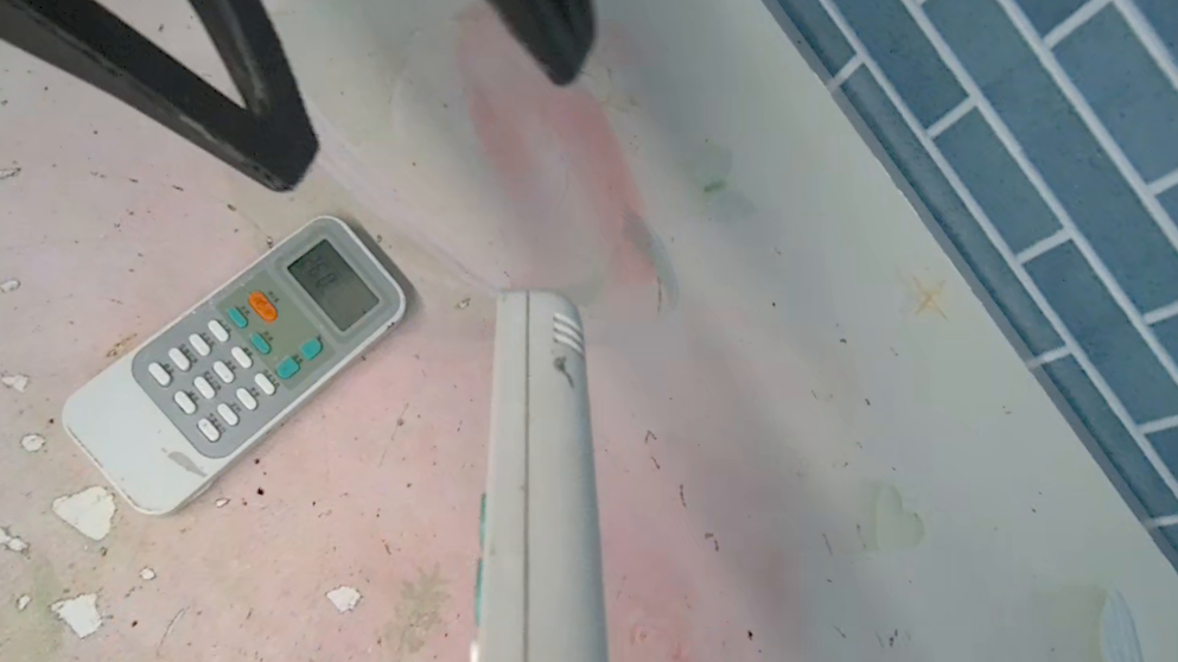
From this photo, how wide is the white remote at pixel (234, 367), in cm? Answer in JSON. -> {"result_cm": 5.5}
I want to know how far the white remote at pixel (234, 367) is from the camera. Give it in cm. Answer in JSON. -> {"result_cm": 32.1}
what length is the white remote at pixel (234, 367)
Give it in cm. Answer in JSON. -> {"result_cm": 13.7}
